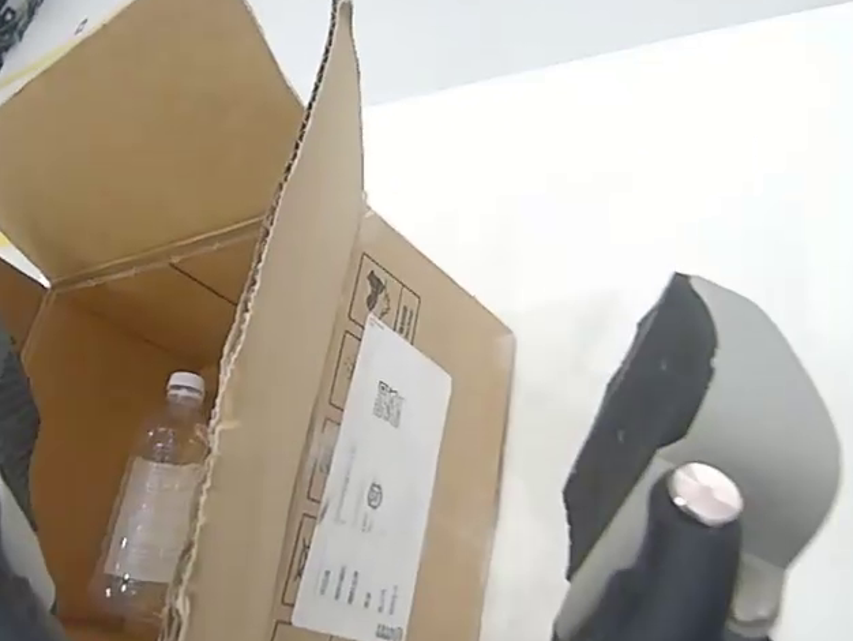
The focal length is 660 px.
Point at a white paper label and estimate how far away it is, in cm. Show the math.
Position in the image: (364, 562)
Endpoints: (345, 637), (417, 350)
Apparent size = sqrt((417 - 345)**2 + (637 - 350)**2) = 296 px
True size ~ 12.6 cm
Distance from the camera = focal length * true size / apparent size = 660 * 12.6 / 296 = 28.1 cm
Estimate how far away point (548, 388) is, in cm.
36.8
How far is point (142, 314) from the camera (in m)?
0.500
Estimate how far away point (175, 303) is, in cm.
46.4
